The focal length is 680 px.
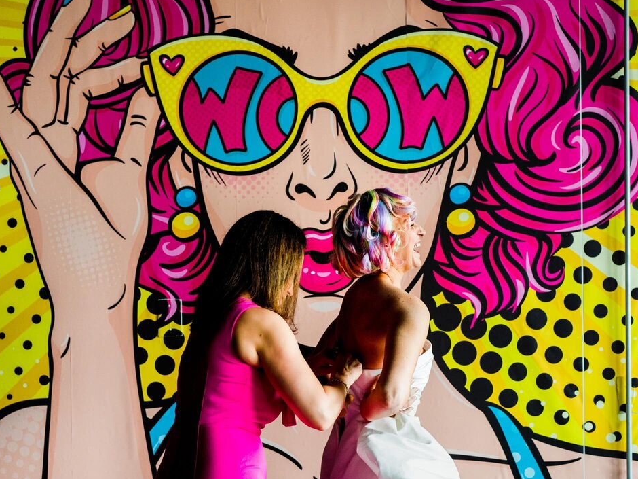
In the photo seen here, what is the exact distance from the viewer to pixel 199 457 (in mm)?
1823

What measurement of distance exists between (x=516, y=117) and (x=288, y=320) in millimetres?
2130

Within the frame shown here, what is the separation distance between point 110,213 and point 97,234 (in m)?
0.13

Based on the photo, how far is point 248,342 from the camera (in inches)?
71.9

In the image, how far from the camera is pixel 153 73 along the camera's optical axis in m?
3.66

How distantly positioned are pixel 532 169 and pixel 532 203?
0.18 meters

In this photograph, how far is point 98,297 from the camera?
3617 mm

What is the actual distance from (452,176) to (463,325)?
2.57 ft

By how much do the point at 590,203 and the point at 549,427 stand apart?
46.5 inches

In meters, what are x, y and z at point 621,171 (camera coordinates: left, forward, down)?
(-1.58, 3.58, -0.35)

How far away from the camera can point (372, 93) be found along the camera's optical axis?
3.62 metres

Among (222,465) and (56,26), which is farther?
(56,26)

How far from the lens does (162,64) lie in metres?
3.66

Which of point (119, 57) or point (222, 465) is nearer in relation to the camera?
point (222, 465)

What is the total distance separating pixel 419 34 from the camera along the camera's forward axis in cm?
362

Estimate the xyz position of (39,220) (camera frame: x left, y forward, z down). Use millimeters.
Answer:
(1499, 3663, -102)

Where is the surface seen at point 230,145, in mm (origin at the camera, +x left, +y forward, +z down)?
(471, 3633, -498)

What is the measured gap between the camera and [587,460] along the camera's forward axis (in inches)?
139

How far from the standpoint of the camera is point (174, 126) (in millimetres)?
3652

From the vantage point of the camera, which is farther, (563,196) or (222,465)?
(563,196)

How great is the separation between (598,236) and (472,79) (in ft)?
3.45
